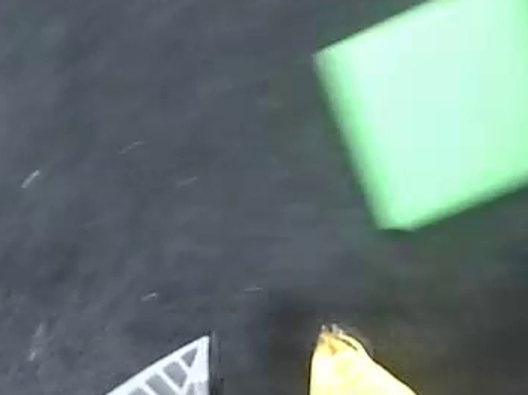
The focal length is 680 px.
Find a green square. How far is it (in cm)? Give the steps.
Position in the image: (455, 102)
Edges: (425, 5), (498, 194)
Span in pixels = √((498 - 425)² + (194 - 5)²) = 203 px
Physical span ≈ 3.6 cm
Distance = focal length × physical span / span in pixels = 680 × 3.6 / 203 = 12.1 cm
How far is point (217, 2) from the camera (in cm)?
12.8
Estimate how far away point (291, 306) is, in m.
0.141
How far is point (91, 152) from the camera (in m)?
0.135
